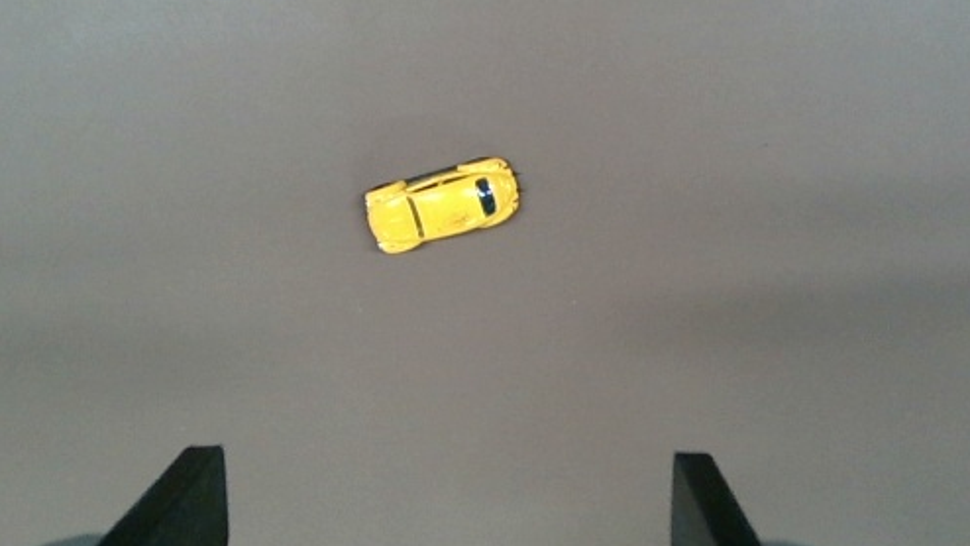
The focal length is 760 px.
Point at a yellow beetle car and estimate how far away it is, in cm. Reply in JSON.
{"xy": [472, 197], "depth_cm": 50.6}
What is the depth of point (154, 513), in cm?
12.3
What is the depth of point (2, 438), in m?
0.59
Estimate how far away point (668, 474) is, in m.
0.58
